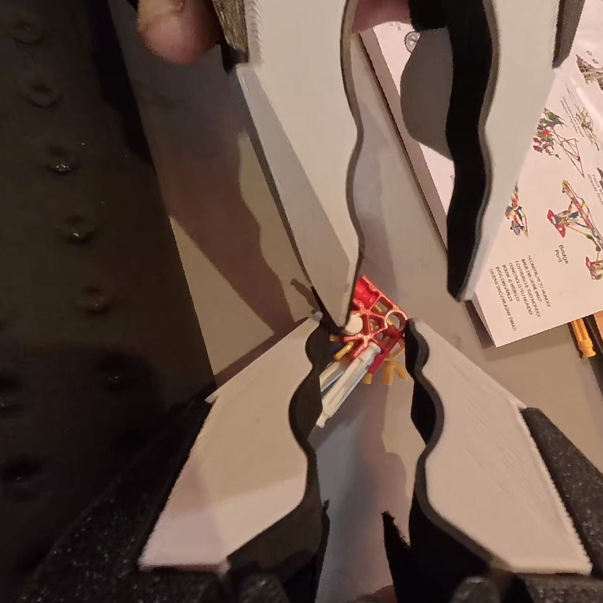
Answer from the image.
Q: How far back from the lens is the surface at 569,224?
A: 0.194 metres.
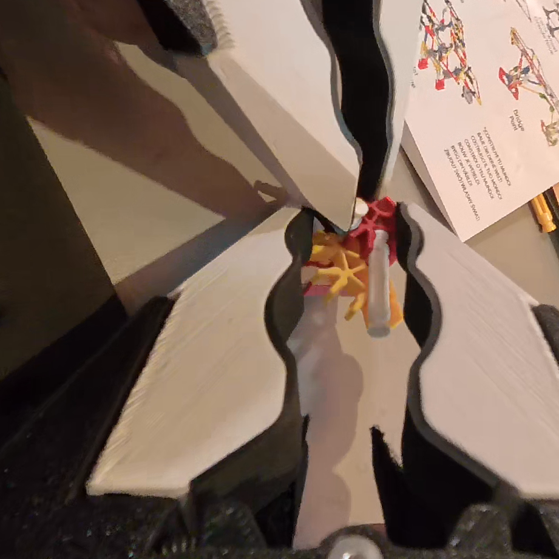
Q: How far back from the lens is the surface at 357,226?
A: 0.135 metres.
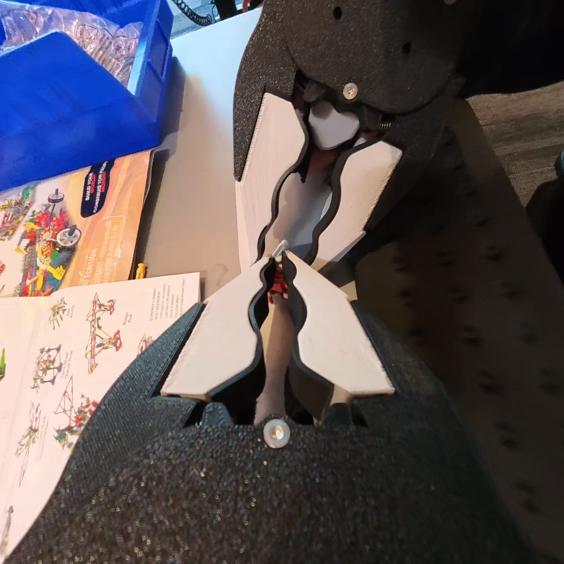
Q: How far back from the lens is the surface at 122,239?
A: 0.207 metres.
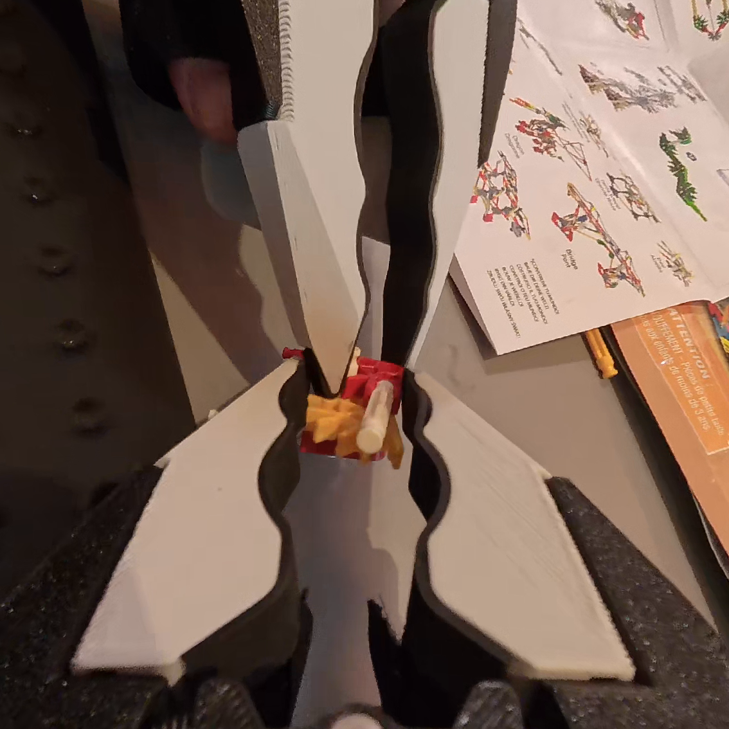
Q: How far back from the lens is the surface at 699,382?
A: 0.223 metres.
